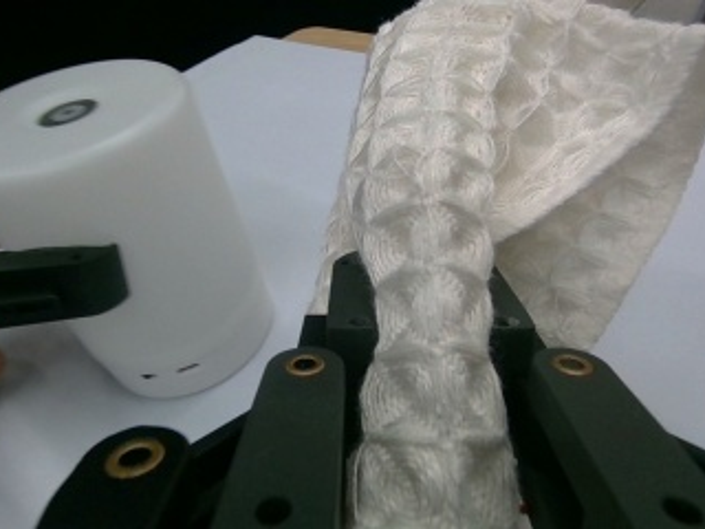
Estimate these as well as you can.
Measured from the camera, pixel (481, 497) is 6.2 centimeters away.
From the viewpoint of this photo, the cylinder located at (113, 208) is 15.0 centimeters away.
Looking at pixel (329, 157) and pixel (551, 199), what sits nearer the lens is pixel (551, 199).
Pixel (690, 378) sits 18.7 centimeters from the camera.
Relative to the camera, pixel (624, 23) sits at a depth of 9.8 centimeters.
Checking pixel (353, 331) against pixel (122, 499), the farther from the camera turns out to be pixel (353, 331).
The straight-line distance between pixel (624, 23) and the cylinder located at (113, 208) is 14.5 centimeters.
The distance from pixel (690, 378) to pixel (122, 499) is 21.1 centimeters.
